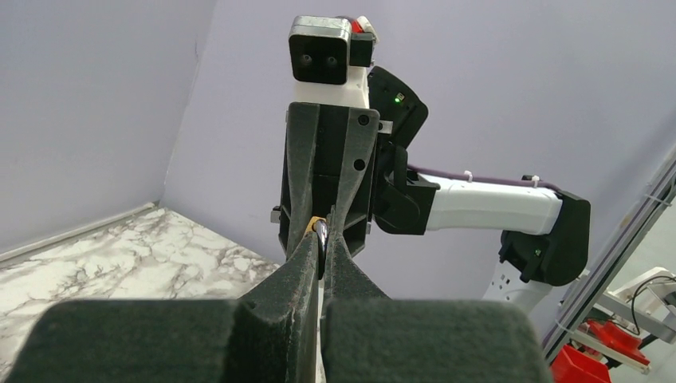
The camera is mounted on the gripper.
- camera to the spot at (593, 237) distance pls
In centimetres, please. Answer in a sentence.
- The range from the camera to the spot at (593, 237) is 75.7 centimetres.
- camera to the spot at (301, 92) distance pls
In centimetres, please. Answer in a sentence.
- The range from the camera to the spot at (301, 92) is 26.4 centimetres.
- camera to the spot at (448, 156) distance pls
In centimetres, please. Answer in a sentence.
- The range from the camera to the spot at (448, 156) is 77.8 centimetres.
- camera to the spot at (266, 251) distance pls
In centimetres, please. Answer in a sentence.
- The range from the camera to the spot at (266, 251) is 90.1 centimetres.
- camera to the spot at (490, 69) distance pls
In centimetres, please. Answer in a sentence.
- The range from the camera to the spot at (490, 69) is 72.1 centimetres.
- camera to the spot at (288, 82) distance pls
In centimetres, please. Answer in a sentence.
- The range from the camera to the spot at (288, 82) is 81.7 centimetres.
